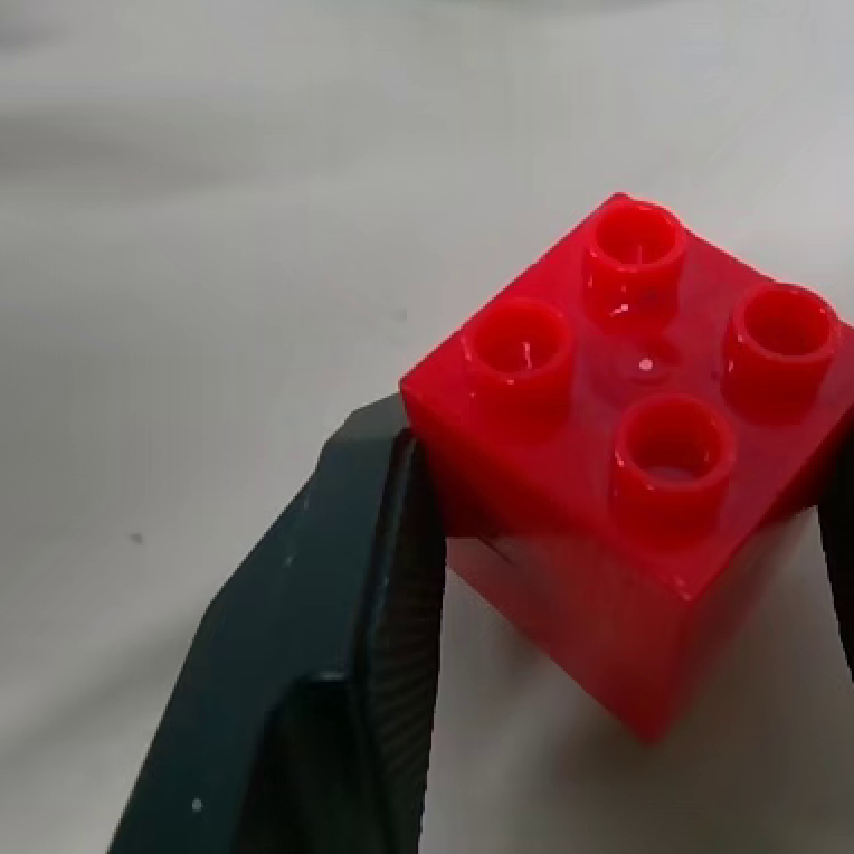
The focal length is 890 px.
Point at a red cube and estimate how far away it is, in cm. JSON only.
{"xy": [627, 428], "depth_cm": 7.2}
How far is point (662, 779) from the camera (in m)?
0.088
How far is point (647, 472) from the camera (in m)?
0.076
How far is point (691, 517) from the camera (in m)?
0.070
